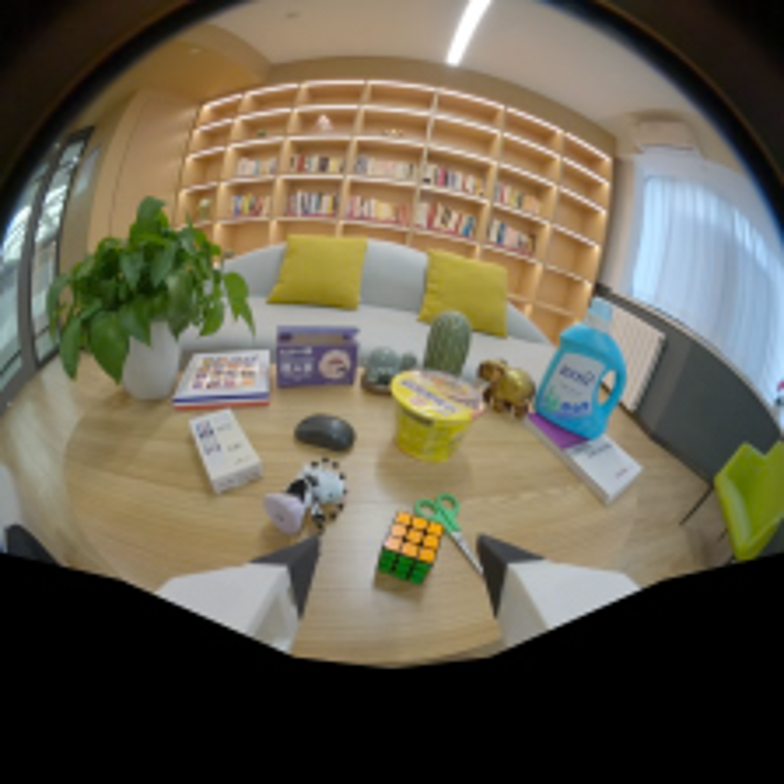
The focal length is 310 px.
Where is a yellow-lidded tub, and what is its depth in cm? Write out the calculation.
Pixel: (435, 411)
Edge pixels: (397, 416), (477, 416)
Apparent size = 477 - 397 = 80 px
Physical size ~ 11.2 cm
Depth = focal length * physical size / apparent size = 310 * 11.2 / 80 = 43.4 cm
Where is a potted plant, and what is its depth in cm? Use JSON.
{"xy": [152, 302], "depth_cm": 34.9}
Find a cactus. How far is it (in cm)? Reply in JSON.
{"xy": [449, 334], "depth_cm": 54.5}
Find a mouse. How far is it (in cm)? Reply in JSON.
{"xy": [323, 432], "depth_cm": 44.0}
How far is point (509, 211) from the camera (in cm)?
219.8
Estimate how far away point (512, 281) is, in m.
2.563
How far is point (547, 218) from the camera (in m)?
1.975
